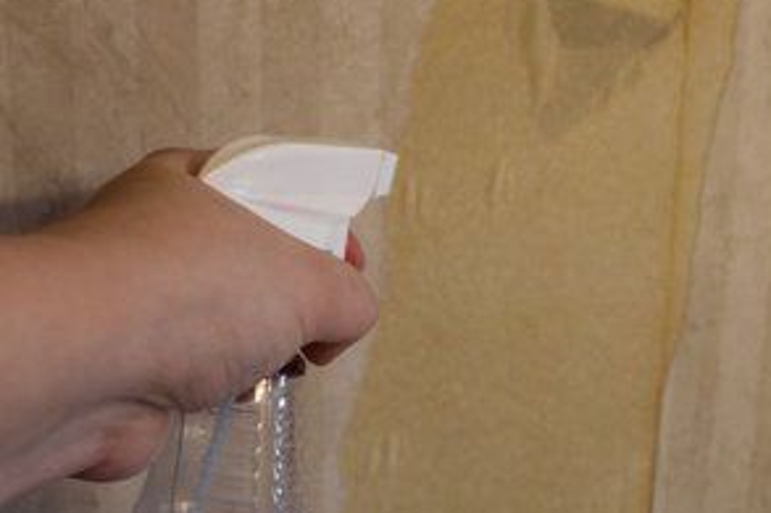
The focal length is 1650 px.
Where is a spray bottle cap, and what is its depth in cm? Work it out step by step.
Pixel: (303, 185)
Endpoints: (203, 169), (388, 193)
Size in the image = sqrt((388 - 203)^2 + (193 - 169)^2) = 187 px
Physical size: about 7.1 cm
Depth = focal length * physical size / size in the image = 1650 * 7.1 / 187 = 62.6 cm
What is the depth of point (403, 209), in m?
0.815
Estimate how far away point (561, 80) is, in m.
0.850
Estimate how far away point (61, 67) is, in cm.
70.4
